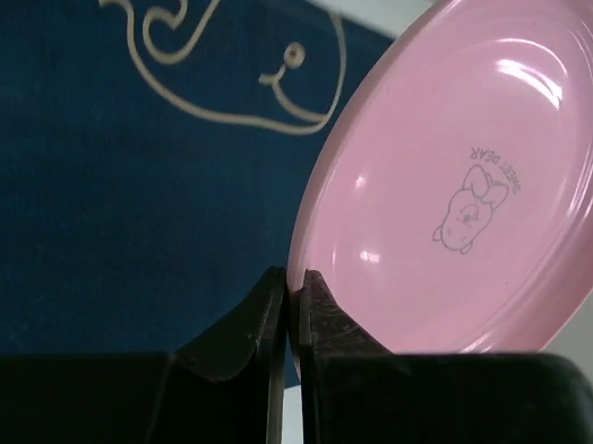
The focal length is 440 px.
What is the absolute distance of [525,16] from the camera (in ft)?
0.470

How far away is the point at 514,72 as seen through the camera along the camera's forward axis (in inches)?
6.27

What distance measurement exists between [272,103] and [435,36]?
27.7 cm

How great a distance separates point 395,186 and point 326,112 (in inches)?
11.42

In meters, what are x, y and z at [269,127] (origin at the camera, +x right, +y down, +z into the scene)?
(-0.023, -0.084, 0.396)

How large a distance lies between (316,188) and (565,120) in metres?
0.133

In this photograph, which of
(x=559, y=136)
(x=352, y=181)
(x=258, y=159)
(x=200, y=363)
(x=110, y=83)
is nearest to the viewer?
(x=200, y=363)

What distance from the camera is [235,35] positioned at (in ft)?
1.207

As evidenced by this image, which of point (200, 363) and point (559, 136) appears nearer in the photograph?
point (200, 363)

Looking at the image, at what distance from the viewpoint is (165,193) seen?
1.124 feet

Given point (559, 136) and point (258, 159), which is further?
point (258, 159)

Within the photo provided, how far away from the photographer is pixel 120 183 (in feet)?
1.058

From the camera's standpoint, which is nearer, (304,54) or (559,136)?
(559,136)

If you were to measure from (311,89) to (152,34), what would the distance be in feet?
0.499

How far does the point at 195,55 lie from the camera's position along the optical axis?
13.68 inches

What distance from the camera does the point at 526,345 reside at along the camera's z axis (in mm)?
227

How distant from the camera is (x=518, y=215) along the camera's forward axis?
0.657 ft

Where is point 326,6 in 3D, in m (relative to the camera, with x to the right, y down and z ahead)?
(0.029, -0.207, 0.425)

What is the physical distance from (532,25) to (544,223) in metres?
0.103

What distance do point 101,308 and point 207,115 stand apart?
167mm

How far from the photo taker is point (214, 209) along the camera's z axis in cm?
36.9

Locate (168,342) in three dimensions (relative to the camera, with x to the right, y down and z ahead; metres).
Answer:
(-0.102, 0.097, 0.354)

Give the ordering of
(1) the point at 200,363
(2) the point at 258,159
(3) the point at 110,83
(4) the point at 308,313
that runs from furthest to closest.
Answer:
1. (2) the point at 258,159
2. (3) the point at 110,83
3. (4) the point at 308,313
4. (1) the point at 200,363
